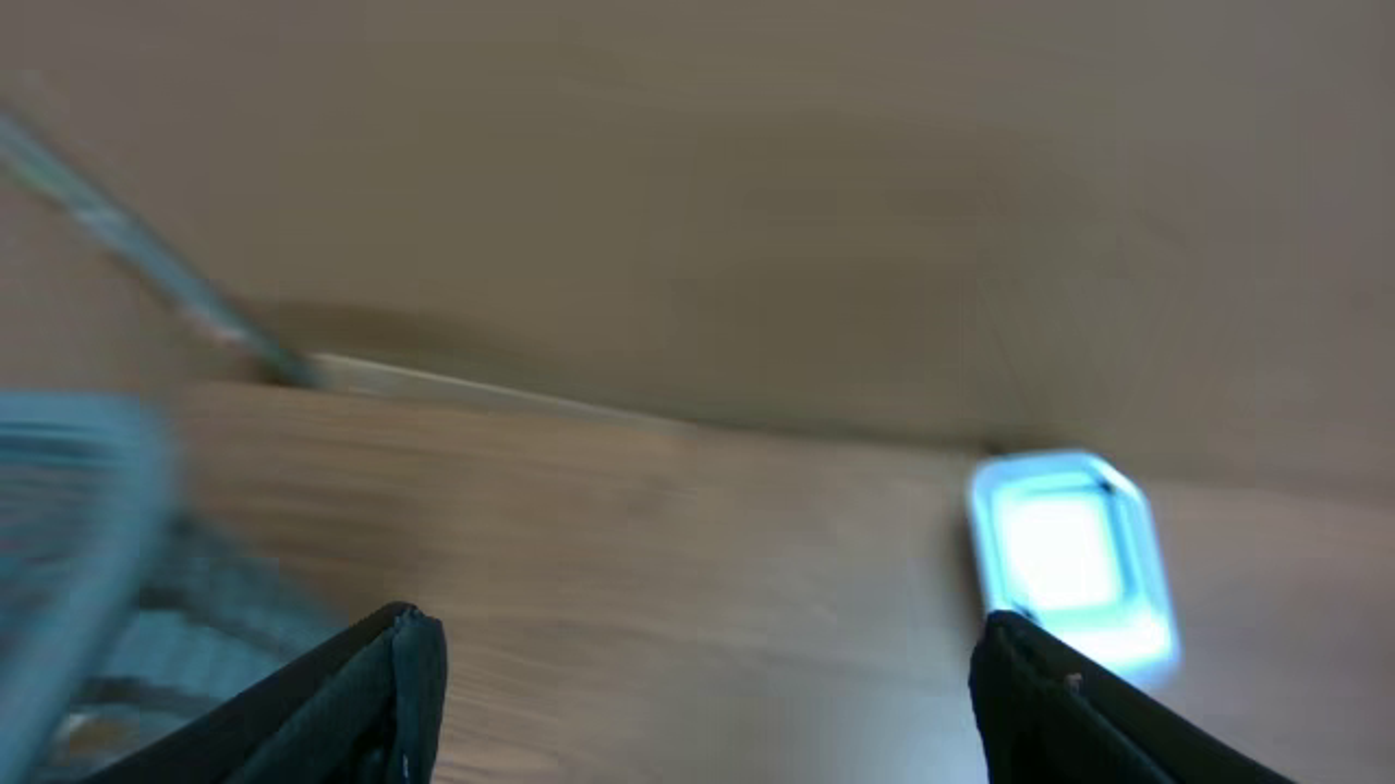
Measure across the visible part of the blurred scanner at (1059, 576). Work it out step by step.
Real size ≈ 10.4 cm
Opposite edges: (982, 592), (1163, 555)
Size in the image = √((1163 − 982)² + (592 − 555)²) = 185 px
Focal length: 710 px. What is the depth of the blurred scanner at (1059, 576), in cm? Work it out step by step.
Depth = focal length × real size ÷ size in the image = 710 × 10.4 ÷ 185 = 39.9 cm
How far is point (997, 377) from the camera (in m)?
0.458
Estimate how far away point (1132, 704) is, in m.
0.068
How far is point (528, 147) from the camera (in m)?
0.382
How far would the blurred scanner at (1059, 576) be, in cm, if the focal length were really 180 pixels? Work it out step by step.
Depth = focal length × real size ÷ size in the image = 180 × 10.4 ÷ 185 = 10.1 cm
